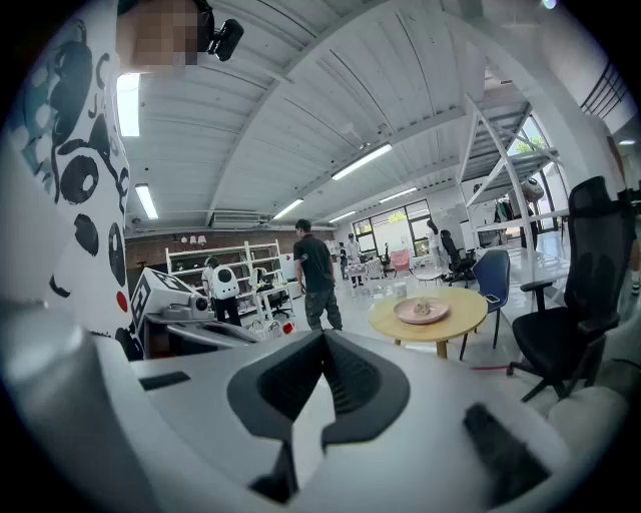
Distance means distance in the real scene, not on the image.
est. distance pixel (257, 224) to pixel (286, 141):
283 centimetres
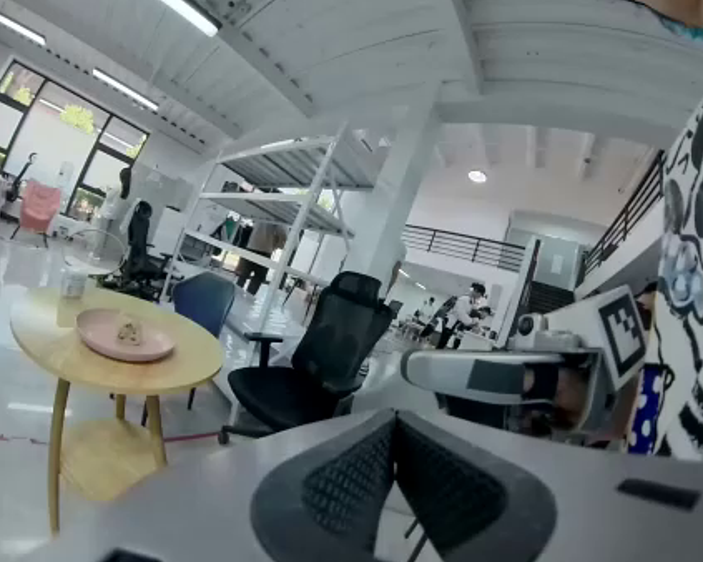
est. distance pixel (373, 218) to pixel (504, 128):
326 centimetres
